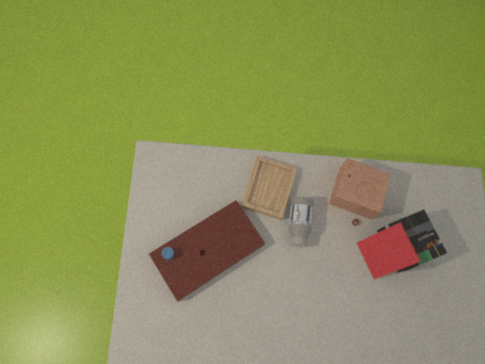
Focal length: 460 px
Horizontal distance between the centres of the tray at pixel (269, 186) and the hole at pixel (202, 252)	0.185 metres
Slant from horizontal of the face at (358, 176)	0°
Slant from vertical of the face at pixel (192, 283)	89°
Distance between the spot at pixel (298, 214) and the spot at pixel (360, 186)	0.132 metres
